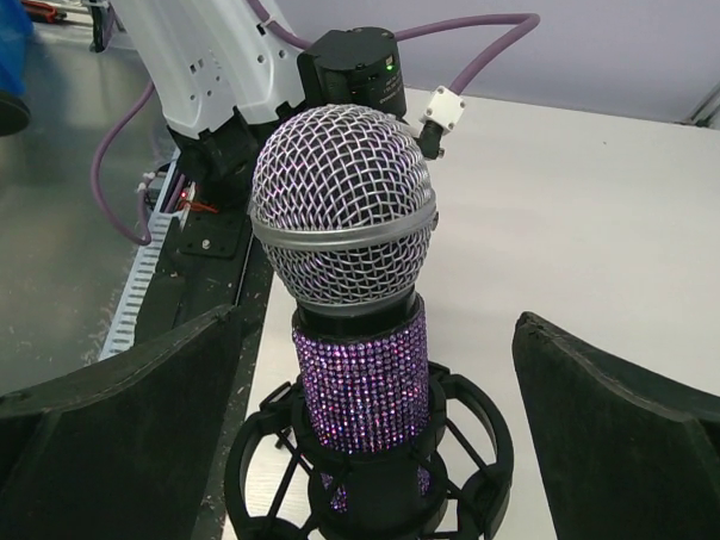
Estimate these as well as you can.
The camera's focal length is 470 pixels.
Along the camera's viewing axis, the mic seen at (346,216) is 10.9 cm out.
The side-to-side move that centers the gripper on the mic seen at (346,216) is 0.6 cm left.
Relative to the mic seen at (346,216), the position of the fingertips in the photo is lower.
